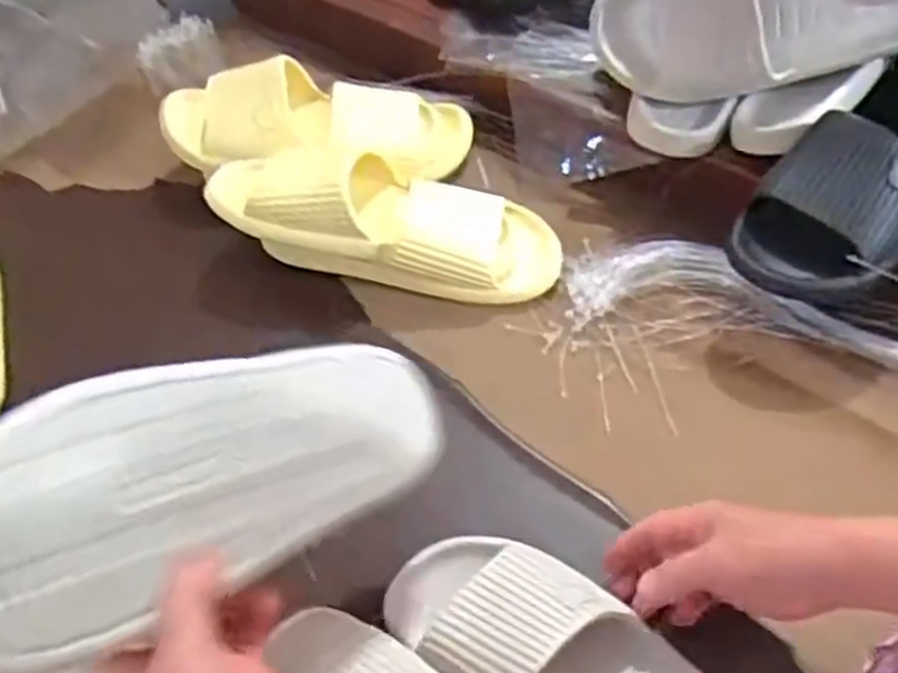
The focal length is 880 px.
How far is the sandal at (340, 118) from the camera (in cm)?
83.0
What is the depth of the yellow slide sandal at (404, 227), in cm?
75.5
